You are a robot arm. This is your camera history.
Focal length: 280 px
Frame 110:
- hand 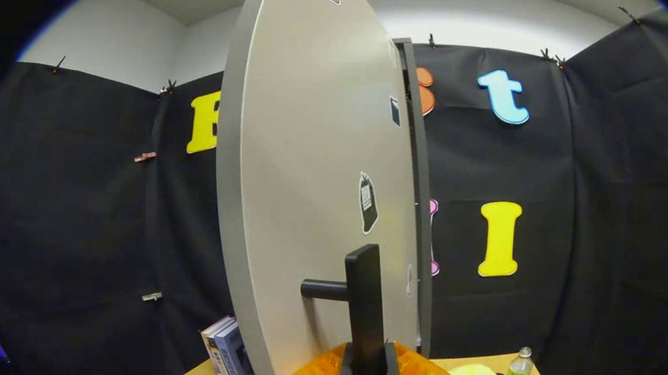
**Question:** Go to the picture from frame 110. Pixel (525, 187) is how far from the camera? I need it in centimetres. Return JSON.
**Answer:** {"estimate_cm": 81.1}

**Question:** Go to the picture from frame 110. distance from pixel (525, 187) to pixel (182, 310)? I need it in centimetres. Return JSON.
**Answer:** {"estimate_cm": 143.9}

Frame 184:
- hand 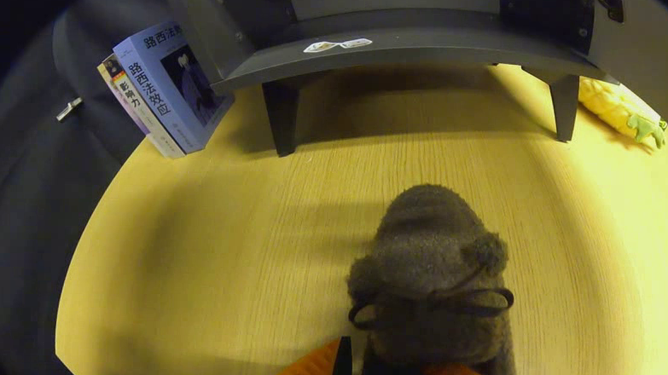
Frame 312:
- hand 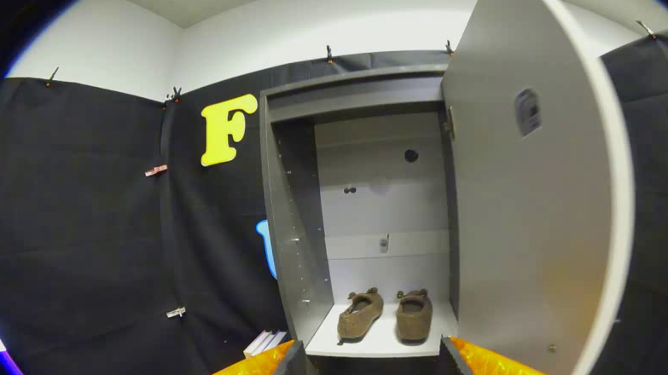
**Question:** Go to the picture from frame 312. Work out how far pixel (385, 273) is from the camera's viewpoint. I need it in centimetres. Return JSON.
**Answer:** {"estimate_cm": 74.8}

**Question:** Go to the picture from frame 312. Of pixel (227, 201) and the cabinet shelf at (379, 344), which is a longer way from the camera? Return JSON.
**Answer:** {"estimate": "pixel (227, 201)"}

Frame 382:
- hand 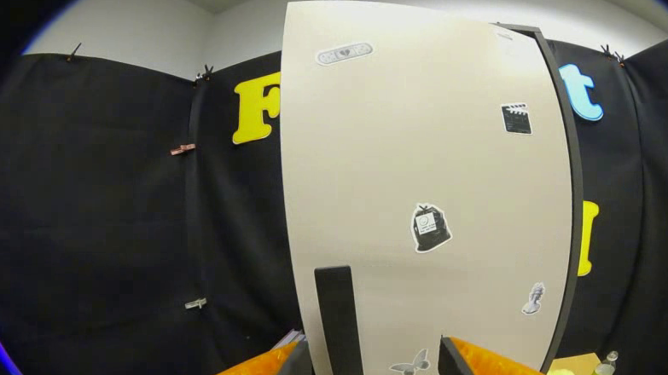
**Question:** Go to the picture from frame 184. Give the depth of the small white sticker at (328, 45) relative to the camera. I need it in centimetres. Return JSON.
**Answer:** {"estimate_cm": 21.6}

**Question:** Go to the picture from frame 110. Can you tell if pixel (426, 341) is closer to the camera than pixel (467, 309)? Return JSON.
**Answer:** {"estimate": true}

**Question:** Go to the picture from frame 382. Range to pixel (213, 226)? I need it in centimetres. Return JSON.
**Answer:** {"estimate_cm": 95.6}

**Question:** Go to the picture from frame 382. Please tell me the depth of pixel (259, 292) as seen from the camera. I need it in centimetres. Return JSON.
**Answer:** {"estimate_cm": 89.2}

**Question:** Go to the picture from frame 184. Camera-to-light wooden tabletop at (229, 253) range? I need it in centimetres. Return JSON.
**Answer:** {"estimate_cm": 22.7}

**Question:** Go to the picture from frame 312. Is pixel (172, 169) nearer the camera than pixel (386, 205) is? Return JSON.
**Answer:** {"estimate": false}

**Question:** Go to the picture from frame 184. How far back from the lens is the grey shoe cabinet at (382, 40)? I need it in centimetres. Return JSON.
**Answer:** {"estimate_cm": 20.3}

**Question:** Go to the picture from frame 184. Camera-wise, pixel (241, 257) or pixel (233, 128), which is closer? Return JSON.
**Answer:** {"estimate": "pixel (241, 257)"}

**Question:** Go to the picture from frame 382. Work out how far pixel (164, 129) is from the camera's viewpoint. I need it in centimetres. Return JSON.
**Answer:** {"estimate_cm": 92.7}

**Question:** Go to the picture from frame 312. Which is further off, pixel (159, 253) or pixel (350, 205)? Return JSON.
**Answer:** {"estimate": "pixel (159, 253)"}

